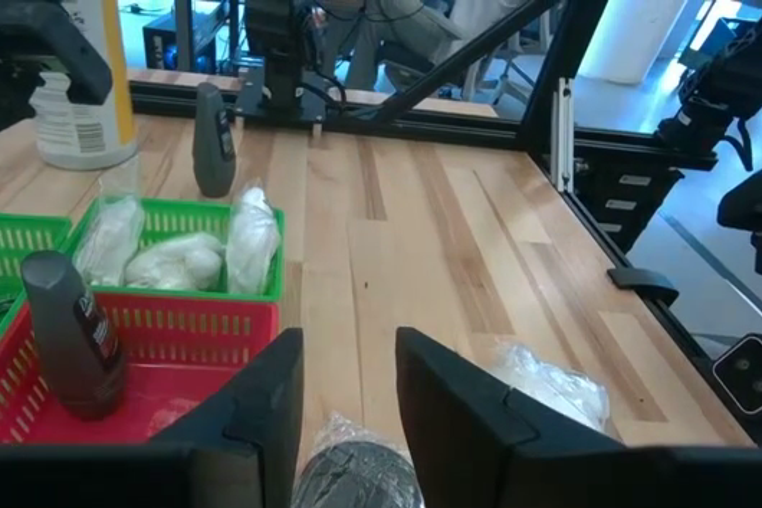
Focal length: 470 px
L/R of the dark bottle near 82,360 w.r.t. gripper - Left
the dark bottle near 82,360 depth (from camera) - 244 mm
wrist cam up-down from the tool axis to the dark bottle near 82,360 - Down by 76 mm
